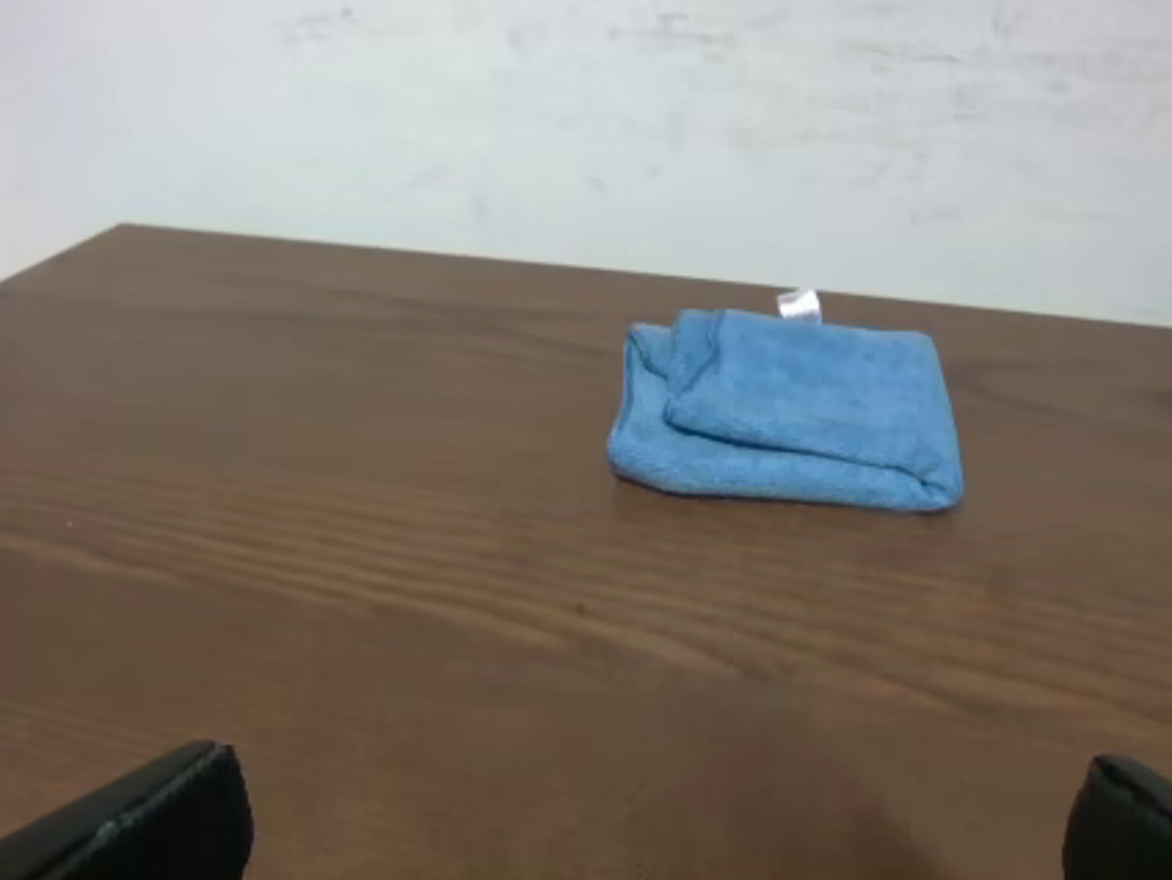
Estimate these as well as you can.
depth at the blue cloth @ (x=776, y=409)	16 inches
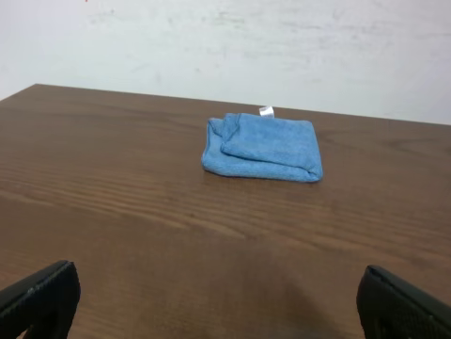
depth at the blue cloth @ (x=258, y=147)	16 inches
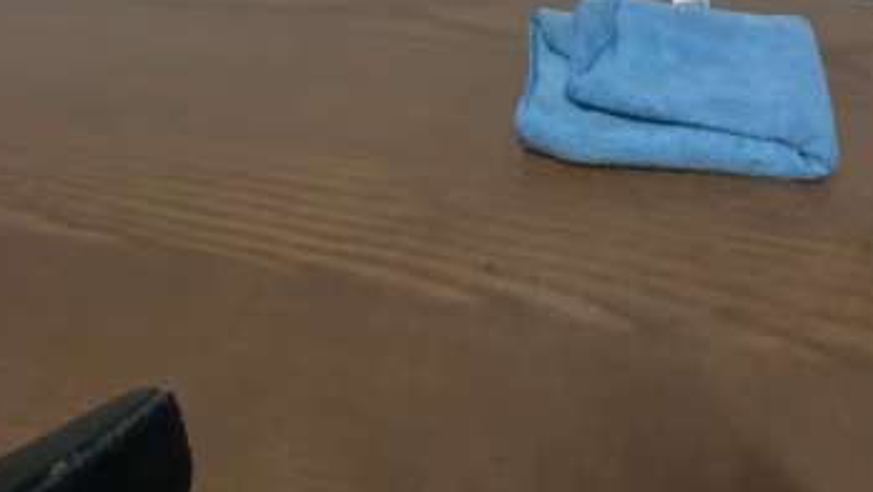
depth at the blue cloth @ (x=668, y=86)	16 inches
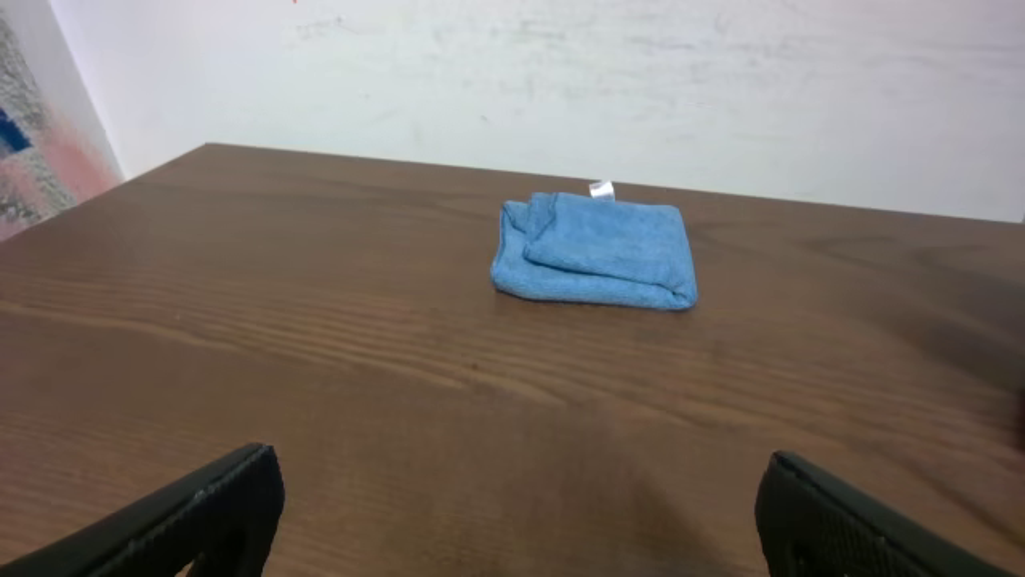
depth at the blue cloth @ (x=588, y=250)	16 inches
